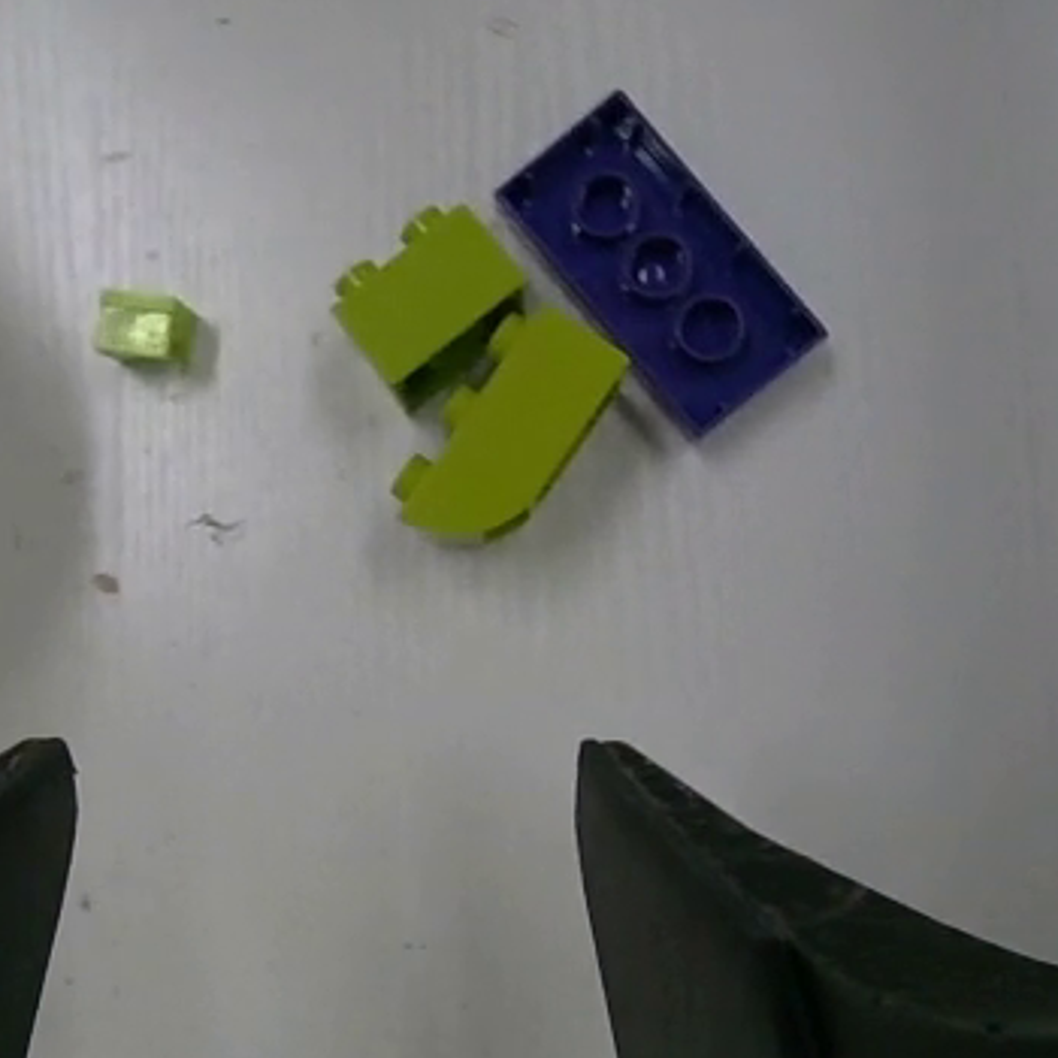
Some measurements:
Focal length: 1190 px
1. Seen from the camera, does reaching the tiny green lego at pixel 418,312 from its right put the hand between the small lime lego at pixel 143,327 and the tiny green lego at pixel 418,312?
No
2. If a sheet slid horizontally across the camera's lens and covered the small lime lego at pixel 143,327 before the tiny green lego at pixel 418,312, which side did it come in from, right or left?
Left
